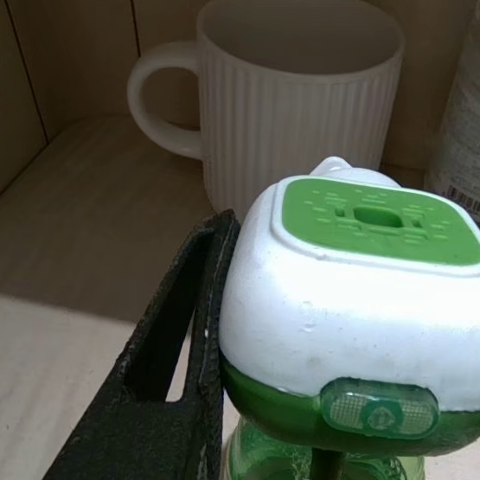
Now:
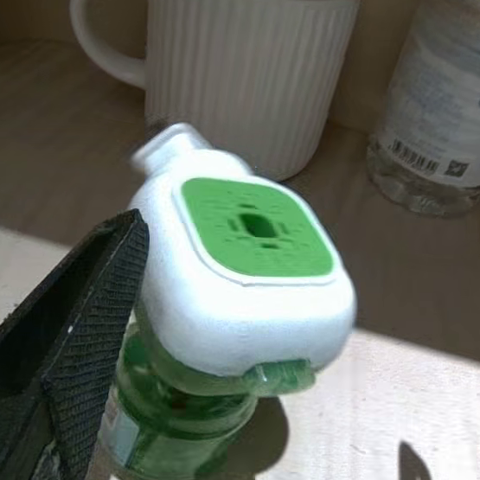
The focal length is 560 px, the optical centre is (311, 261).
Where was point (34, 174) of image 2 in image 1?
[108, 255]
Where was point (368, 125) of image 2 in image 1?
[421, 165]
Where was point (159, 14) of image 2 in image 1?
[209, 97]
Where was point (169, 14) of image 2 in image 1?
[218, 97]
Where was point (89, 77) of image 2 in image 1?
[150, 147]
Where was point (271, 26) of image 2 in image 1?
[315, 99]
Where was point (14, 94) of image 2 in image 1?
[85, 174]
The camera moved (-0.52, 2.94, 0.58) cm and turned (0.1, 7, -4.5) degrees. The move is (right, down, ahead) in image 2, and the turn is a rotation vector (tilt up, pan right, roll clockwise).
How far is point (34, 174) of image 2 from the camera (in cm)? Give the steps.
Same point in image 1: (108, 255)
Lens distortion: small
Without the rotation = (108, 255) rotated by (-0.1, -7, 4.5) degrees = (28, 236)
Parallax in y = 236 - 174 = 62 px
Pixels from centre = 236 - 261 = -25 px
Depth = (focal length × move down - pixels from centre × move ahead) / parallax = (560 × 2.94 - (-25) × 0.58) / 62 = (1646.4 - (-14.5)) / 62 = 1660.9 / 62 = 26.8 cm
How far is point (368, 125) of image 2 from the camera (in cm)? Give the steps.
Same point in image 1: (421, 165)
Lens distortion: small
Without the rotation = (421, 165) rotated by (-0.1, -7, 4.5) degrees = (358, 174)
Parallax in y = 174 - 125 = 49 px
Pixels from centre = 174 - 261 = -87 px
Depth = (focal length × move down - pixels from centre × move ahead) / parallax = (560 × 2.94 - (-87) × 0.58) / 49 = (1646.4 - (-50.46)) / 49 = 1696.86 / 49 = 34.6 cm
